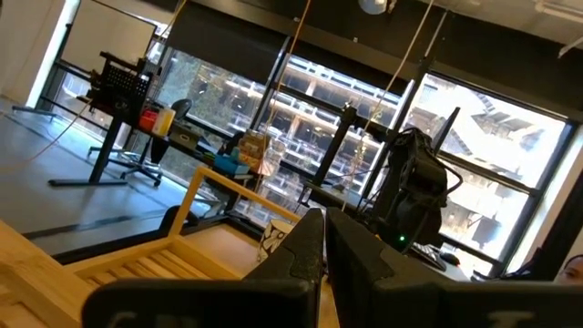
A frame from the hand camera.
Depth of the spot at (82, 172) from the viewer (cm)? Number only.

281.7

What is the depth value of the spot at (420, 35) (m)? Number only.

3.038

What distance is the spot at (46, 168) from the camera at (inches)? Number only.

101.6

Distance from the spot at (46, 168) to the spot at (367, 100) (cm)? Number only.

315.7

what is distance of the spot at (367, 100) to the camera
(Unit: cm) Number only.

323.2

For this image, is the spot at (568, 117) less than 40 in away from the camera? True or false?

false

